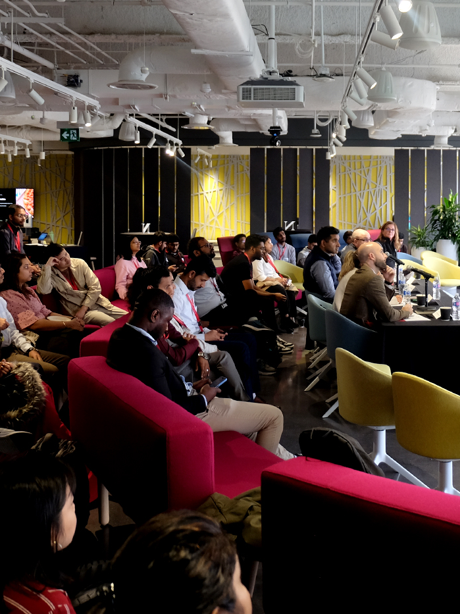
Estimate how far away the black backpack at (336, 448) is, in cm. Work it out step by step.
Opposite edges: (300, 448), (382, 470)
Actual size ≈ 26.7 cm
Size in the image = √((382 - 300)² + (470 - 448)²) = 85 px
Focal length ≈ 750 px
Depth = focal length · actual size / size in the image = 750 · 26.7 / 85 = 235.6 cm
